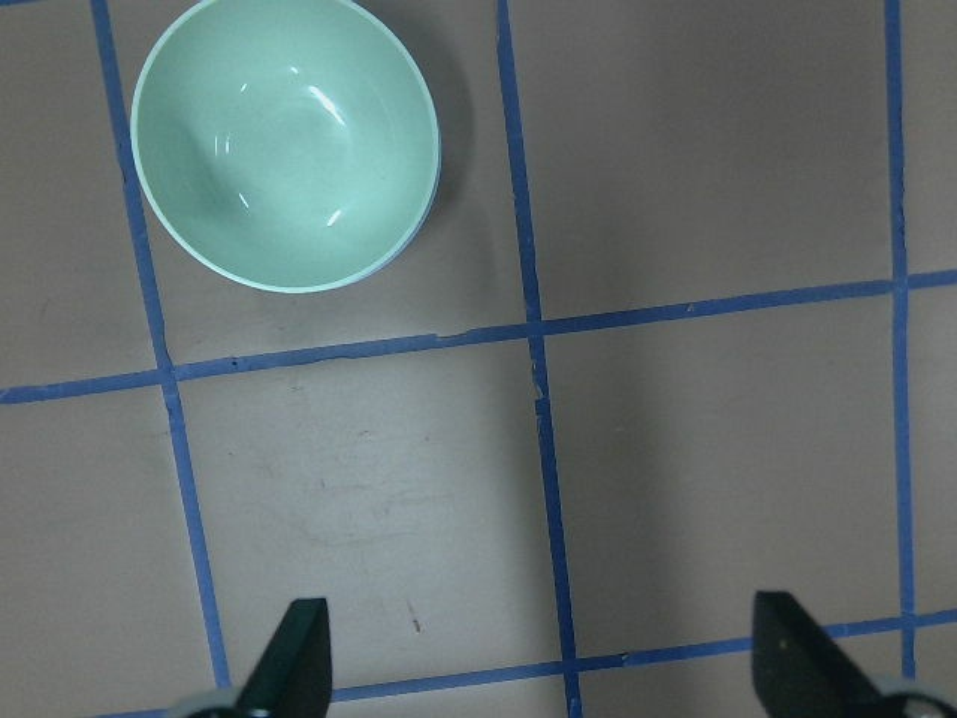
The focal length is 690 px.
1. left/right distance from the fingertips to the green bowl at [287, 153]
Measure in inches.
left by 5.2
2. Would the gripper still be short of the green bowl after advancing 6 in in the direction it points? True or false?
true
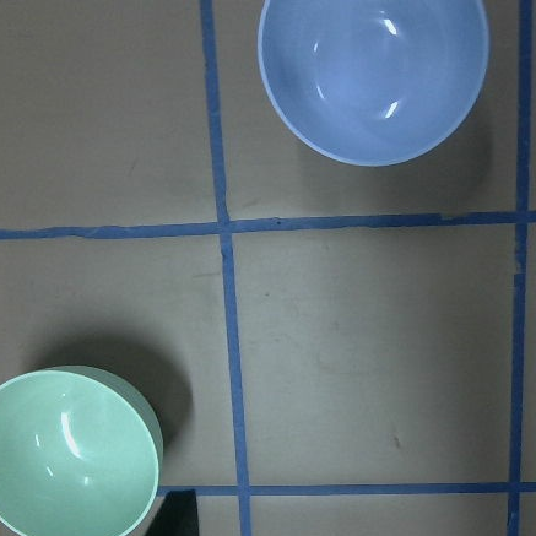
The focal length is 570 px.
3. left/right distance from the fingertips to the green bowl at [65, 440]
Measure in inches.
left by 9.5
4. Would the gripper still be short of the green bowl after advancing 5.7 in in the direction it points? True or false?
true
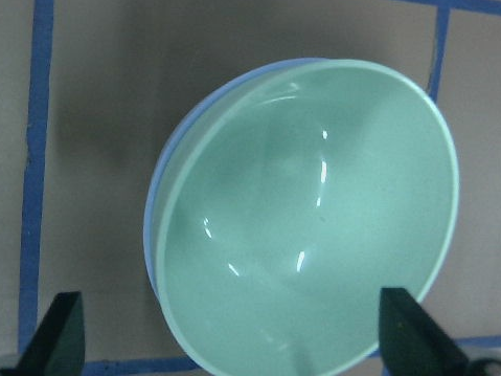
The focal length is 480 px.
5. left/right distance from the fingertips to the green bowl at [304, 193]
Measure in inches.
right by 2.1
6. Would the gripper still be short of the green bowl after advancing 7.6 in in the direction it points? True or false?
false
